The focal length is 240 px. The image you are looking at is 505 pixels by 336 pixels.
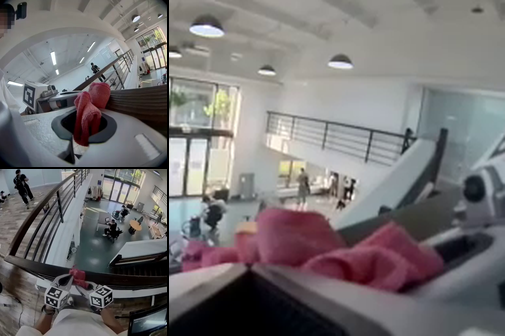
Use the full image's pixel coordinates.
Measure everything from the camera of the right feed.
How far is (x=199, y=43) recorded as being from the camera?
535.2 centimetres

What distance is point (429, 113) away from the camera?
22.348ft

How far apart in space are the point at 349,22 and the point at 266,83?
3.366 meters

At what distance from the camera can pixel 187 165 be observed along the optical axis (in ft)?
22.416

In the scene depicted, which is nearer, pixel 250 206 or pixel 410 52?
pixel 410 52

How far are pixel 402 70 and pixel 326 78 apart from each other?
2.217m

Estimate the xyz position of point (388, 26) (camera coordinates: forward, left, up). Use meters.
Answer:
(5.535, -1.442, 3.356)

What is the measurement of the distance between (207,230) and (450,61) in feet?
23.588

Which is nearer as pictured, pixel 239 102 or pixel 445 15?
pixel 445 15

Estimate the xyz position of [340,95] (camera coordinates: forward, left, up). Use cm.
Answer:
(671.7, -17.1, 200.2)

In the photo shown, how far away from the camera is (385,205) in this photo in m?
3.861

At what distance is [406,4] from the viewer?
15.213 feet

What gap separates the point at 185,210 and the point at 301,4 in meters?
6.777

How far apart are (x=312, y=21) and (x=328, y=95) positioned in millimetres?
2169

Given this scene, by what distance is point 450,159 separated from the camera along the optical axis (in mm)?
6587

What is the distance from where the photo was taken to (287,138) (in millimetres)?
7825

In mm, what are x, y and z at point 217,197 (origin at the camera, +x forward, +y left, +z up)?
(7198, 3866, -1050)

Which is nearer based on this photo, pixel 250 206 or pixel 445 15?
pixel 445 15

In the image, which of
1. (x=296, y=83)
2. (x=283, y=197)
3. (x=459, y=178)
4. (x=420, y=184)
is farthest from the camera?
(x=283, y=197)

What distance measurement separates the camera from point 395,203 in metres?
4.071

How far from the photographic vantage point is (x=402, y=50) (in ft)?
17.915

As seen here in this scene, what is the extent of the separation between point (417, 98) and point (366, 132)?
162.9 centimetres

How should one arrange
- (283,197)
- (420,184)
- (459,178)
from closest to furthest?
(420,184)
(459,178)
(283,197)
